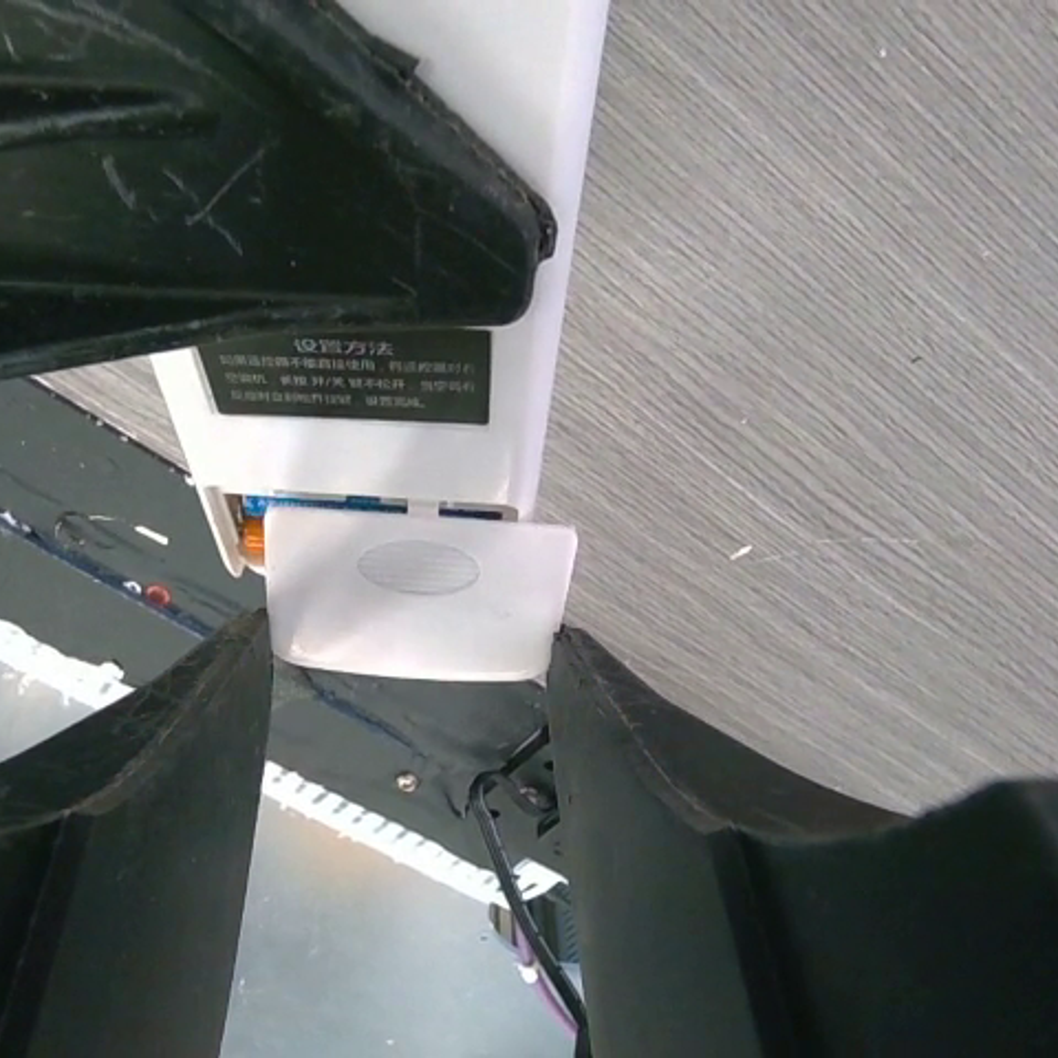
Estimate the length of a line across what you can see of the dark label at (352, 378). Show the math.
Real size ≈ 3.7 cm
Endpoints: (208, 378), (490, 378)
Size in the image = 490 - 208 = 282 px
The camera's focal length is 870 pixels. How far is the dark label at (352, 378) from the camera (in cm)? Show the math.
Distance from the camera = focal length * real size / size in the image = 870 * 3.7 / 282 = 11.4 cm
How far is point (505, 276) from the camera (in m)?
0.09
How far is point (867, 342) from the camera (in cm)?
27.4
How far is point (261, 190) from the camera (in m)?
0.08
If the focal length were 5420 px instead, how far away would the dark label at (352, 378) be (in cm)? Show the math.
Distance from the camera = focal length * real size / size in the image = 5420 * 3.7 / 282 = 71.1 cm
